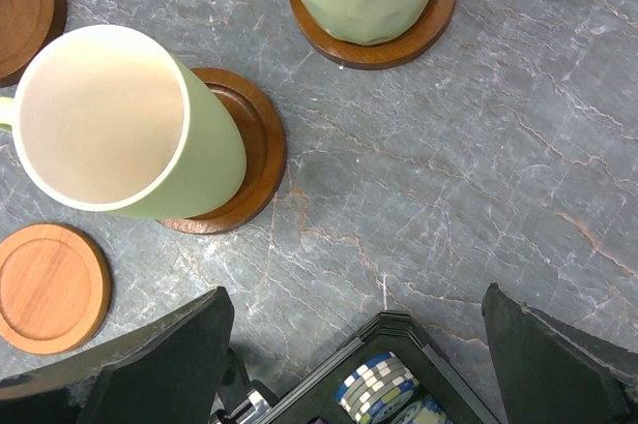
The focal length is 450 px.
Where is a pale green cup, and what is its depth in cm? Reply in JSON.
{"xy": [126, 138], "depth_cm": 25.2}
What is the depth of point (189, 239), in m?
0.302
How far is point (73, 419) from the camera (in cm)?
6.7
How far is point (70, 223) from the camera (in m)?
0.310
